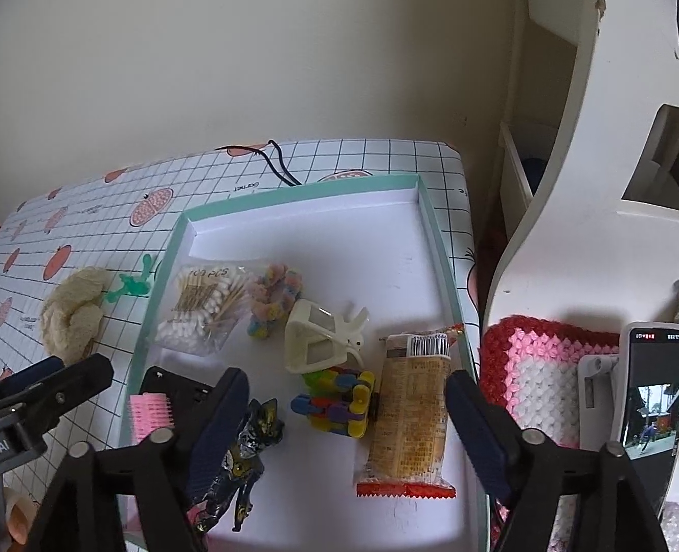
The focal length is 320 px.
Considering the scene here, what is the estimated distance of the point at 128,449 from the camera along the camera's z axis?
0.197 ft

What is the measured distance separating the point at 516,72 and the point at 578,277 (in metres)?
0.281

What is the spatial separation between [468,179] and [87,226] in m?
0.603

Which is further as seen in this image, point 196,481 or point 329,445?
point 329,445

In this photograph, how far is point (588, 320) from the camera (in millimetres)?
181

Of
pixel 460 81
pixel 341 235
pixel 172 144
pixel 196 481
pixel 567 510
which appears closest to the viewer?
pixel 196 481

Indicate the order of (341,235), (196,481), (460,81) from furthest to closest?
(460,81) > (341,235) > (196,481)

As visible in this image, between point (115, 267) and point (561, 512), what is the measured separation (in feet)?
1.546

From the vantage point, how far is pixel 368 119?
40.7cm

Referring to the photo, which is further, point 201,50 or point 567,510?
point 201,50

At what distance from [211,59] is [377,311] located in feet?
1.388

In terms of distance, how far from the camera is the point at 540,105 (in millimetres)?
300

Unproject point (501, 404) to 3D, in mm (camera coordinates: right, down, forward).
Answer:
(108, 85, 177)

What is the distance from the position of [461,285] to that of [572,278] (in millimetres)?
85

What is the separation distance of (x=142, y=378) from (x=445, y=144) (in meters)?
0.387

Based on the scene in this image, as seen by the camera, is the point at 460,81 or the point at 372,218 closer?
the point at 372,218

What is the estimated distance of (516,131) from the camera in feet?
1.114

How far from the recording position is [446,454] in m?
0.154

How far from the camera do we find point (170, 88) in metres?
0.390

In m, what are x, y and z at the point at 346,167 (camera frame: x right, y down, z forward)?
(0.007, -0.119, 0.330)

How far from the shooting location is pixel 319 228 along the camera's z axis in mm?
271

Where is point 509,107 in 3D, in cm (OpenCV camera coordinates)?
(21.9, -22.1, 32.2)

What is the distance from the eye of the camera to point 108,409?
7.82 inches
